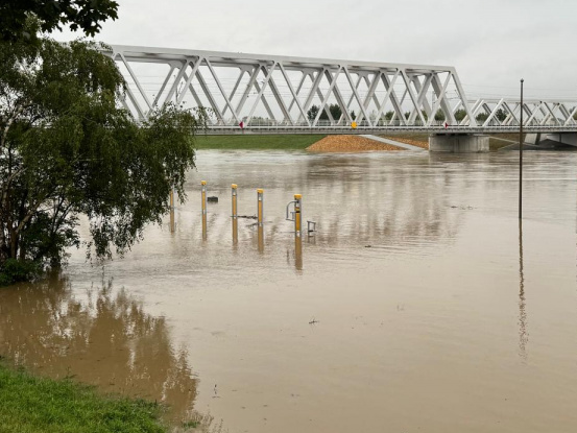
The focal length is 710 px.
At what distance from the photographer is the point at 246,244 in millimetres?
23765

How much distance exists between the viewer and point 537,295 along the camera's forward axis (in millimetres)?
15801

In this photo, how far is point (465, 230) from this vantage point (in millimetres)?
26521

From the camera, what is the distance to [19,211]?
731 inches

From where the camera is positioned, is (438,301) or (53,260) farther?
(53,260)

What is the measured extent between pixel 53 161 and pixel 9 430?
10129 millimetres

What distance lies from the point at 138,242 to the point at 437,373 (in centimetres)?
1521

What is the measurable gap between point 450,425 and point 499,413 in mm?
792

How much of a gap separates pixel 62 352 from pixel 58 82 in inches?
282

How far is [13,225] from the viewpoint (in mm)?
18675

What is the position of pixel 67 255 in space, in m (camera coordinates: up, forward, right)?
(-0.98, 19.38, -5.77)

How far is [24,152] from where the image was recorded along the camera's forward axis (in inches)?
664

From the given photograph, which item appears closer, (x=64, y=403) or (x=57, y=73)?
(x=64, y=403)

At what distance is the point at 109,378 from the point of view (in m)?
11.4

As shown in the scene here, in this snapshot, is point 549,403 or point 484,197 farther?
point 484,197

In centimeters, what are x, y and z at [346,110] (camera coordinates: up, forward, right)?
(1146, 7513, 631)

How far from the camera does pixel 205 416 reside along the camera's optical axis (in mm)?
9680

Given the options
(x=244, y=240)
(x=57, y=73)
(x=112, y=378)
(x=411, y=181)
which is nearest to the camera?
(x=112, y=378)

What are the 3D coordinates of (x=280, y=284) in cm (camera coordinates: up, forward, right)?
(-166, 1770, -18)

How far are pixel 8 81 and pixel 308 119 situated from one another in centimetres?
5683

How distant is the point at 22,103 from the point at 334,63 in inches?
2386

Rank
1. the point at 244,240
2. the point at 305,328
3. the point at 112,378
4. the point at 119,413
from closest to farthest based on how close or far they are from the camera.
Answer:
the point at 119,413, the point at 112,378, the point at 305,328, the point at 244,240

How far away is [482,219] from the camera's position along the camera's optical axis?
29.3m
